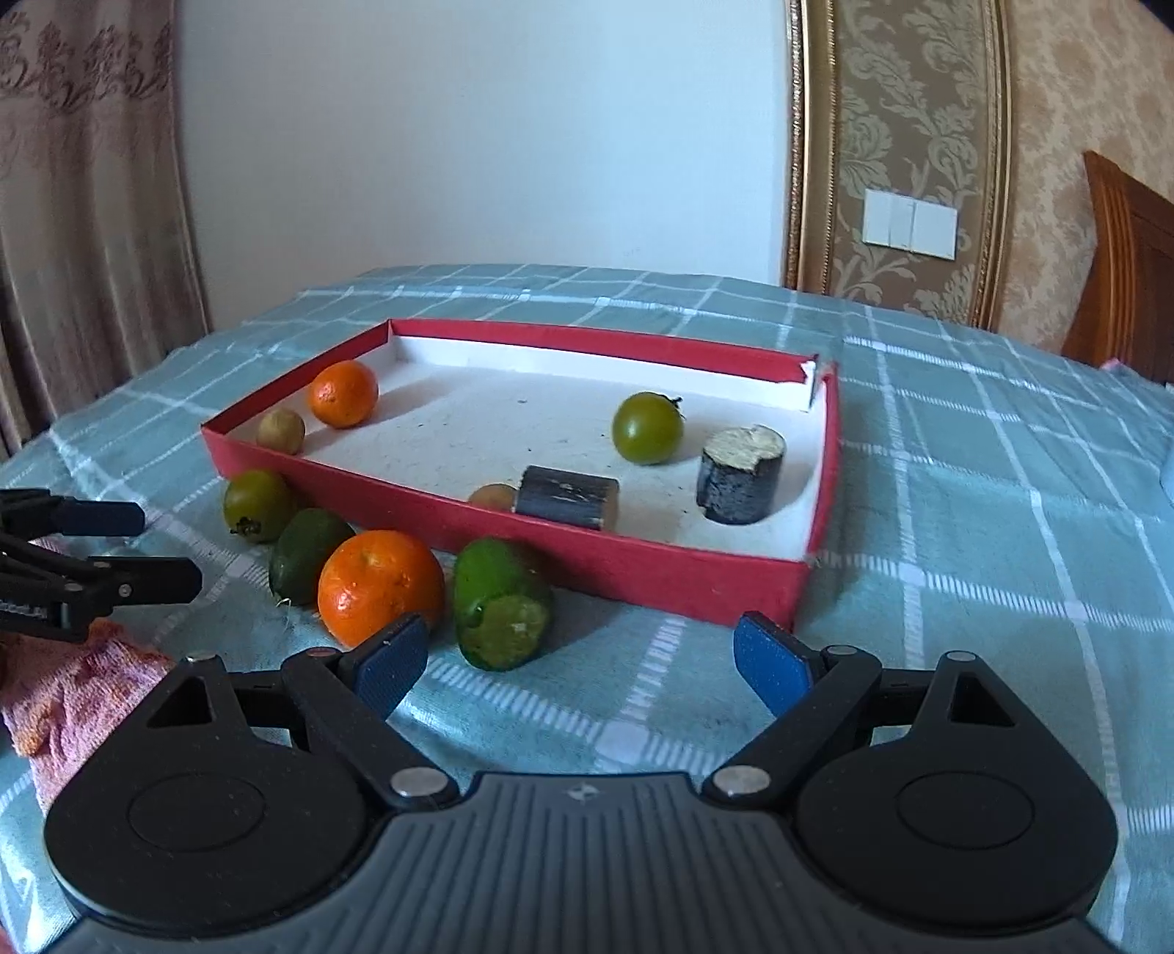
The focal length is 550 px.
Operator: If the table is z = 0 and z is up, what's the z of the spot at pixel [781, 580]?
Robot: It's 28 millimetres up.
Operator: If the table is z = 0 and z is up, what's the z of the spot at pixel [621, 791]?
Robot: Its height is 84 millimetres.
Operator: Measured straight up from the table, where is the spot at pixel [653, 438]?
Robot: It's 19 millimetres up.
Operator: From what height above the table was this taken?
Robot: The camera is at 143 millimetres.
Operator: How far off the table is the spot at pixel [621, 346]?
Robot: Its height is 26 millimetres.
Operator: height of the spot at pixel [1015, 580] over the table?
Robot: Its height is 0 millimetres.
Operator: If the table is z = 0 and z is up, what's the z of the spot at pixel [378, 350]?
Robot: It's 16 millimetres up.
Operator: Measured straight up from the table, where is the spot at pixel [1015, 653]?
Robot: It's 0 millimetres up.
